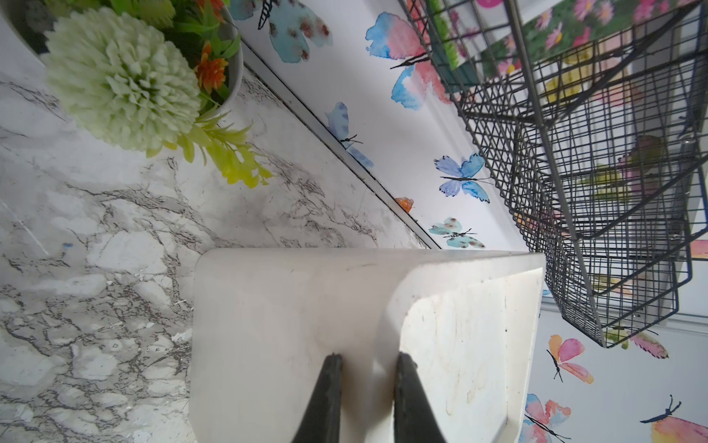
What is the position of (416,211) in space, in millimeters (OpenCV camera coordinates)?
(139, -33, 583)

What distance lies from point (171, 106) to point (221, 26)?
85 millimetres

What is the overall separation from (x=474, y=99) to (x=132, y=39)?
0.186 m

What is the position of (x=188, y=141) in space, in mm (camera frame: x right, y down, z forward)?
(-119, -56, 175)

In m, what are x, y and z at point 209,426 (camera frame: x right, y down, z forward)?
(-0.124, 0.156, 0.206)

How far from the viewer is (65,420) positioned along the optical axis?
0.213 metres

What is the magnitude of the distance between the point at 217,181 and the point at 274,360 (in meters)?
0.243

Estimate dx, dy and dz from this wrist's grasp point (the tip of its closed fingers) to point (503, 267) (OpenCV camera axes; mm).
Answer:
(92, -26, 62)

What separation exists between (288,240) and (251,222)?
5.8cm

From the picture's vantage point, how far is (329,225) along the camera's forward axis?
41.7 cm

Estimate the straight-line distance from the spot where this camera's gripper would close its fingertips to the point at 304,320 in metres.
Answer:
0.030

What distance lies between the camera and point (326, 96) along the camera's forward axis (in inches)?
15.09

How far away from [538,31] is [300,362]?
19.5 cm

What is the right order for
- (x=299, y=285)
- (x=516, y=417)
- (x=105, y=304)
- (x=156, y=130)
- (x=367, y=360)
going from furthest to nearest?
(x=516, y=417) → (x=105, y=304) → (x=156, y=130) → (x=299, y=285) → (x=367, y=360)

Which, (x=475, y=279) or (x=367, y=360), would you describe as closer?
(x=367, y=360)

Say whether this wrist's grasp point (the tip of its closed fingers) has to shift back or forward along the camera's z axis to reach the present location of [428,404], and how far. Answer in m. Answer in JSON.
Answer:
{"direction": "back", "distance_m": 0.022}

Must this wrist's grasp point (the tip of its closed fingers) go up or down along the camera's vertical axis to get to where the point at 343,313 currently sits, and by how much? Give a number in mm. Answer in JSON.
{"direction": "up", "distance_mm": 20}

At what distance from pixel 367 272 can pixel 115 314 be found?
11.00 inches

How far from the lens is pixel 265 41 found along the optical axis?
1.092 feet

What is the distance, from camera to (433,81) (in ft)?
1.028

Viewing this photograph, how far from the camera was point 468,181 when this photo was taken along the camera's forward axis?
45.2cm

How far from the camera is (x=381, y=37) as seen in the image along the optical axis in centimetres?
28.6

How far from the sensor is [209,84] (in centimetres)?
18.5

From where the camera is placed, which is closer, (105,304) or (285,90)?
(105,304)

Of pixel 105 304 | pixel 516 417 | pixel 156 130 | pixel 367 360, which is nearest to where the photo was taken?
pixel 367 360

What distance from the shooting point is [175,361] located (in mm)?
267

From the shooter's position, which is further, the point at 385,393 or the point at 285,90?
the point at 285,90
